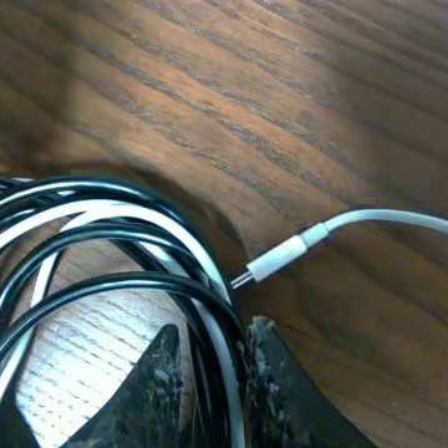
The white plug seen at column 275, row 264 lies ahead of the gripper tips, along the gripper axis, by 3.0cm.
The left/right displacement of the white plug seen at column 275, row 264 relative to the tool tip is 2.0cm right.
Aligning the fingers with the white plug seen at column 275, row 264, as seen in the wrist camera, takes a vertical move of 1.1cm up.
